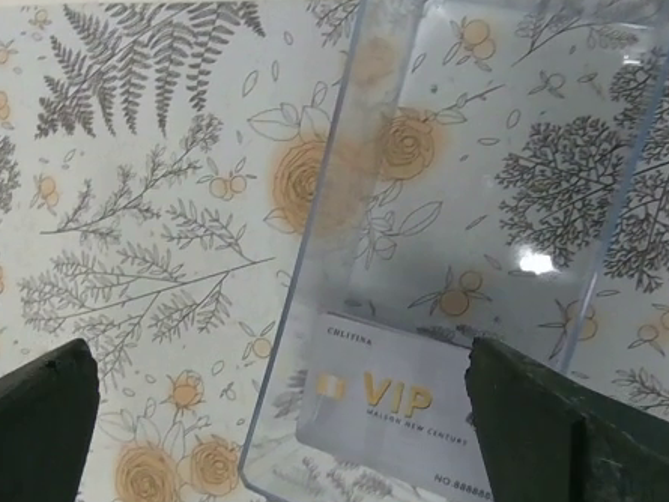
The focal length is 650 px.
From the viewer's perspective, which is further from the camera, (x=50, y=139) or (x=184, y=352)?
(x=50, y=139)

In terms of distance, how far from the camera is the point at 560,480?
0.104 metres

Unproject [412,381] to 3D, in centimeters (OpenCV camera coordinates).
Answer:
(2.9, 4.9, 24.4)

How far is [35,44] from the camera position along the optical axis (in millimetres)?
339

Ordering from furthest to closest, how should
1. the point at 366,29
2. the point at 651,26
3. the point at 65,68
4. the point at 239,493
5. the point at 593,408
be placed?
the point at 65,68, the point at 239,493, the point at 366,29, the point at 651,26, the point at 593,408

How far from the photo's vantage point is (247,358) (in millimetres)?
298

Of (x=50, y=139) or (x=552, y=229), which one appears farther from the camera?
(x=50, y=139)

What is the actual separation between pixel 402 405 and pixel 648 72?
0.150 m

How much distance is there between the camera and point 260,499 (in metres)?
0.296

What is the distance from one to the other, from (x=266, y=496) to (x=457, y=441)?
103mm

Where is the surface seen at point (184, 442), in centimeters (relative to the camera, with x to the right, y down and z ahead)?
(-7.4, 9.4, 31.0)

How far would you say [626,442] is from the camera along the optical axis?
8.9 centimetres

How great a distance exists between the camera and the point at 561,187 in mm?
253

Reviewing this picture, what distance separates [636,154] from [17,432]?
0.737ft

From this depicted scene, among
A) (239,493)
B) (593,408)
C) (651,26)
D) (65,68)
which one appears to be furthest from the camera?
(65,68)

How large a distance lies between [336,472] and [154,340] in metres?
0.109

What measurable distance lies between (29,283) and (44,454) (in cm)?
25.8

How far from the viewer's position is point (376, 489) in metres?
0.278

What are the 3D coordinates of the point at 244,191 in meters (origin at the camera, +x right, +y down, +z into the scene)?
(-0.042, -0.027, 0.298)

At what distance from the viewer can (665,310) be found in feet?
0.792

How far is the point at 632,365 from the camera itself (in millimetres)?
245

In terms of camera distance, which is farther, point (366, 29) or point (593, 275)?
point (366, 29)

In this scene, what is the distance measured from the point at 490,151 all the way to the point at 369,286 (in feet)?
0.241
